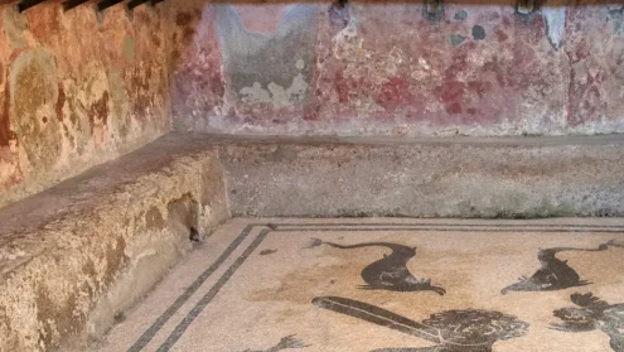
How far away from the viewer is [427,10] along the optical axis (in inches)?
191

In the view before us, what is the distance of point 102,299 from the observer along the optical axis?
10.8ft

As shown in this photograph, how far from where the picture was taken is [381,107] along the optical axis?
16.5 feet

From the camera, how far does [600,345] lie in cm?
284

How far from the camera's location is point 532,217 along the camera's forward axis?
180 inches

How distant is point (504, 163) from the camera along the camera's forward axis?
4.54 m

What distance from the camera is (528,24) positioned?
15.7 ft

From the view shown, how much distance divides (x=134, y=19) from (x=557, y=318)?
9.21 feet

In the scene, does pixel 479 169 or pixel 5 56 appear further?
pixel 479 169

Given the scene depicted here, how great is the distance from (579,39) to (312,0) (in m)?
1.63

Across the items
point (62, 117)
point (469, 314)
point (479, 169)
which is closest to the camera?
point (469, 314)

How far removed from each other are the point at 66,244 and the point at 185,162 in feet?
4.42

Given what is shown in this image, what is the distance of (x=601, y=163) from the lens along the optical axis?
14.7 feet

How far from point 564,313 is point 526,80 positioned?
208 centimetres

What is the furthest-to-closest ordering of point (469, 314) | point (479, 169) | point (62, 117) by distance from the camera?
point (479, 169)
point (62, 117)
point (469, 314)

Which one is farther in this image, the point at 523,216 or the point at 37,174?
the point at 523,216

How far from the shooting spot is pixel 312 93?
16.7ft

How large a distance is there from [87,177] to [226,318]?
1.08 metres

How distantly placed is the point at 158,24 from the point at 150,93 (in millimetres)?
406

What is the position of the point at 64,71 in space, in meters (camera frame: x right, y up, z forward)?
(-1.09, 0.46, 3.90)

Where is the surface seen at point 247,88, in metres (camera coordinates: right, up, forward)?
(-0.38, 0.53, 5.14)

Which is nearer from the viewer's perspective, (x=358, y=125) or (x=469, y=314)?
(x=469, y=314)

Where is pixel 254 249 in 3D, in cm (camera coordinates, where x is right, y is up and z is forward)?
(-29, -38, 423)
